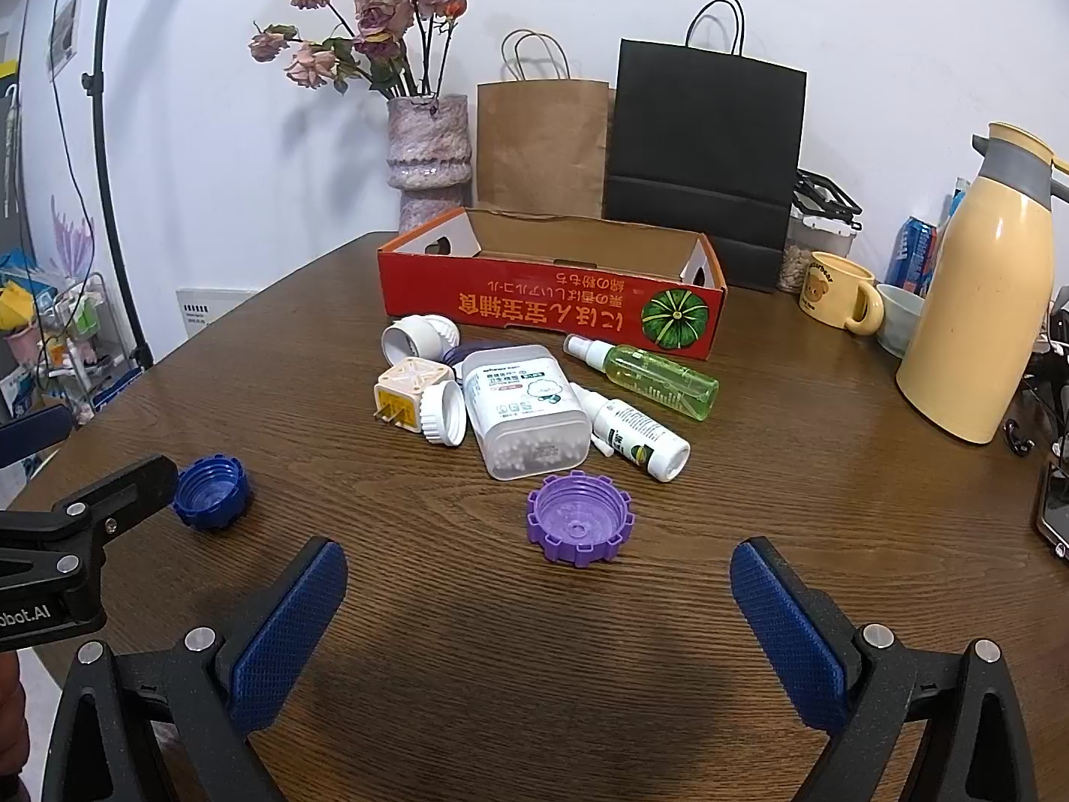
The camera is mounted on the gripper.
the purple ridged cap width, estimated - 0.053 m
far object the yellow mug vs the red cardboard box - the yellow mug
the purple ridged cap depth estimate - 0.234 m
